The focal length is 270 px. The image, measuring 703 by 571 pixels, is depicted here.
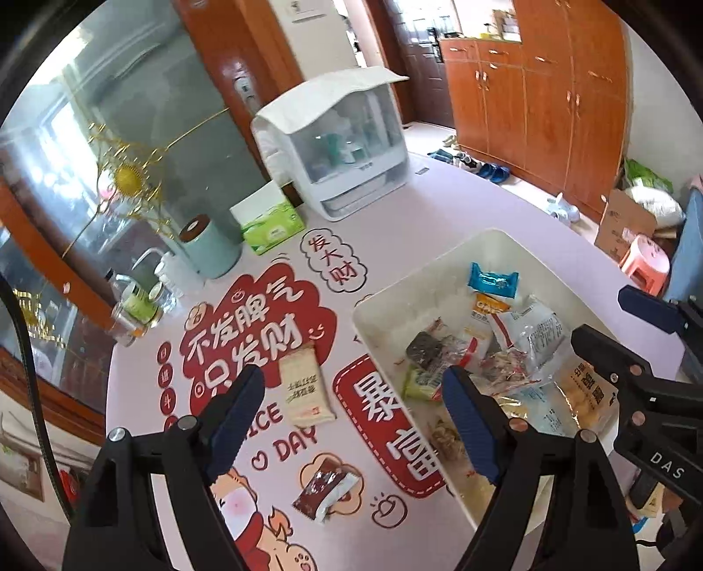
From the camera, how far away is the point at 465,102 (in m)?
1.496

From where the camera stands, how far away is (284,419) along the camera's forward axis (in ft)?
1.150

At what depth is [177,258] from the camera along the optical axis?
536 millimetres

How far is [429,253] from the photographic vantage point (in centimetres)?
45.2

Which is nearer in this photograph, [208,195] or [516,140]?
[208,195]

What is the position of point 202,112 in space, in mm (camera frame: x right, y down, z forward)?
(-336, -422, 440)

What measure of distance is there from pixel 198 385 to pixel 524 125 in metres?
2.081

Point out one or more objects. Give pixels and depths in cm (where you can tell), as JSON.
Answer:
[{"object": "white bin", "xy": [416, 301], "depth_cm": 35.9}, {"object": "beige packet", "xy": [303, 387], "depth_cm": 35.8}, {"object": "dark square snack", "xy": [424, 349], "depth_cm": 31.9}, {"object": "table", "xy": [505, 229]}]

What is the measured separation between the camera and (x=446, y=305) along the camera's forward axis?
1.235 feet

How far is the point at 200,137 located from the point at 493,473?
0.712 m

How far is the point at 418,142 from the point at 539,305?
8.457 feet

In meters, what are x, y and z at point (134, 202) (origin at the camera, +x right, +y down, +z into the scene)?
(-0.520, -0.231, 0.467)

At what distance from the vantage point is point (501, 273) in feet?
1.200

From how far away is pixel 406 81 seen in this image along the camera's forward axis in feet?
7.643

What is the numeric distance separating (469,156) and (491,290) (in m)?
1.964

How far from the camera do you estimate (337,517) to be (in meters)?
0.248

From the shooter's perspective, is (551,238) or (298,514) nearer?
(298,514)

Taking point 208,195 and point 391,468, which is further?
point 208,195
